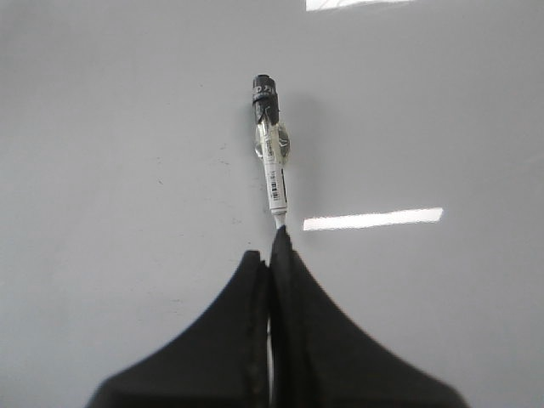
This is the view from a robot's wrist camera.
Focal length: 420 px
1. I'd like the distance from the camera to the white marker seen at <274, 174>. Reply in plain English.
From the lens, the white marker seen at <274, 174> is about 338 mm away.
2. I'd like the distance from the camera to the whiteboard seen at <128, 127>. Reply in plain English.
From the lens, the whiteboard seen at <128, 127> is about 365 mm away.
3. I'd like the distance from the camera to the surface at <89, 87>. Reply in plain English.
From the lens, the surface at <89, 87> is about 370 mm away.
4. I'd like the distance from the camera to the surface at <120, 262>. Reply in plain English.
From the lens, the surface at <120, 262> is about 347 mm away.
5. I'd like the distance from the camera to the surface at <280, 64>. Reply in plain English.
From the lens, the surface at <280, 64> is about 379 mm away.
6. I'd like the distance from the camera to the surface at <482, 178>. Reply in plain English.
From the lens, the surface at <482, 178> is about 362 mm away.
